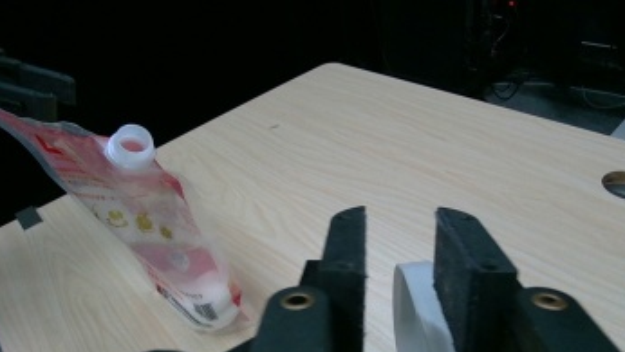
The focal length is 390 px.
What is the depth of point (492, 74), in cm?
181.8
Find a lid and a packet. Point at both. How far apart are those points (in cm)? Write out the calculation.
Lid: at (130, 150), depth ~ 19.6 cm
Packet: at (147, 201), depth ~ 23.7 cm
Gap across the image ~ 2.8 cm
Depth gap = 23.7 - 19.6 = 4.1 cm
Straight-line distance = sqrt(gap across the image**2 + depth gap**2) = sqrt(2.8**2 + 4.1**2) = 5.0 cm
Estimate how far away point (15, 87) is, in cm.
30.0
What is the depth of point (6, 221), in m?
1.03
